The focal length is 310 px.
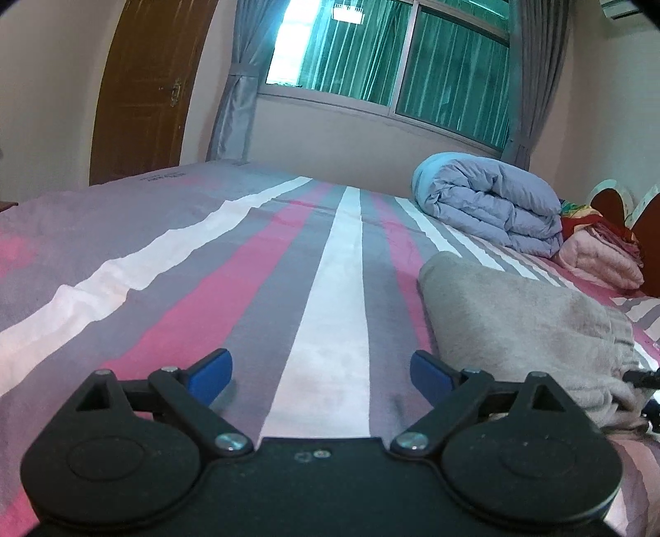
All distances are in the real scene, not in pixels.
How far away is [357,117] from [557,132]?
1385mm

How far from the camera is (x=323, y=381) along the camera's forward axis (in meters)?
0.181

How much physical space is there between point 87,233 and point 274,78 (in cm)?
172.1

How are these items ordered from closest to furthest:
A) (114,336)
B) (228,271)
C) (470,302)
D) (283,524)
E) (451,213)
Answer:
(283,524)
(114,336)
(470,302)
(228,271)
(451,213)

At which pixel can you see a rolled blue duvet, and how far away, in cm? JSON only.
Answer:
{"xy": [491, 198], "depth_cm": 85.1}

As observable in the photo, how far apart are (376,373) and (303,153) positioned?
5.325 ft

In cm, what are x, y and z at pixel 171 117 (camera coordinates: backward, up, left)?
(-152.1, 98.1, 92.5)

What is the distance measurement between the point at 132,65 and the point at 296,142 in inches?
51.64

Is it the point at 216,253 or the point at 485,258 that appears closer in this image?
the point at 216,253

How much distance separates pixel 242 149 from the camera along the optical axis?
60.59 inches

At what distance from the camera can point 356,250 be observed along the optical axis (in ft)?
1.430

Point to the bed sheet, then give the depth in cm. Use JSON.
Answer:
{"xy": [248, 289], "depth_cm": 27.3}

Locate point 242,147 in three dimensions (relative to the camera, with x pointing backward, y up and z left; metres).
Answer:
(-1.533, 0.717, 0.444)

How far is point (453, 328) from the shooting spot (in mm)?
213

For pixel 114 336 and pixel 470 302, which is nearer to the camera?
pixel 114 336

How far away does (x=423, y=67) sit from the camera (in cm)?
147.9

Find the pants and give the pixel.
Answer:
(520,326)

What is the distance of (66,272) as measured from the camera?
211 millimetres

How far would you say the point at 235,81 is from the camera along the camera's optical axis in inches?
53.32

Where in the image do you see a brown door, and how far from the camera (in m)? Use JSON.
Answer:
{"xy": [144, 91], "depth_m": 1.441}

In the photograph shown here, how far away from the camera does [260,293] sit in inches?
10.66
